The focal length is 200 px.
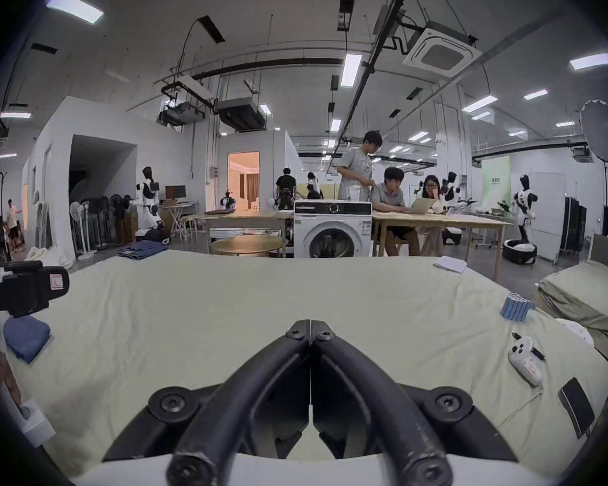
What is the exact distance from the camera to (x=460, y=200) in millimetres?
3266

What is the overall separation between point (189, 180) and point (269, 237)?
16.437 ft

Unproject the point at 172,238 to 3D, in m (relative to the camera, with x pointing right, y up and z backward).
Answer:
(-2.980, 0.064, -3.909)

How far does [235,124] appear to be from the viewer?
196.42 inches

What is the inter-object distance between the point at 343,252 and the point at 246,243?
3.020 feet

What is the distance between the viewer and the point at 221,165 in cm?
606.7

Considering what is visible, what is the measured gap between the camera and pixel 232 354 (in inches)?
13.83

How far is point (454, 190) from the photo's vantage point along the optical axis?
10.510 feet

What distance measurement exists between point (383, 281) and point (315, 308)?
1.055ft

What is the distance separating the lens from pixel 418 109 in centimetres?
525.6

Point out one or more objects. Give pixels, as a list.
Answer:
- dark phone (575, 405)
- small blue ribbed block (517, 305)
- cable (522, 408)

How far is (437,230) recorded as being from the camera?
202.3 centimetres

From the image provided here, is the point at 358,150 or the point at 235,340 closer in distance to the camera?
the point at 235,340

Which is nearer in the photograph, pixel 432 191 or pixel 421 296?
pixel 421 296

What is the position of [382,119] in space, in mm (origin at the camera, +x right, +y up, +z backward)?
(3567, 5634, -7500)

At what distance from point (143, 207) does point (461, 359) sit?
4.418 metres

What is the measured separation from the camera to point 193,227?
4.357 meters

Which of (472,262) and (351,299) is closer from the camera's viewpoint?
(351,299)
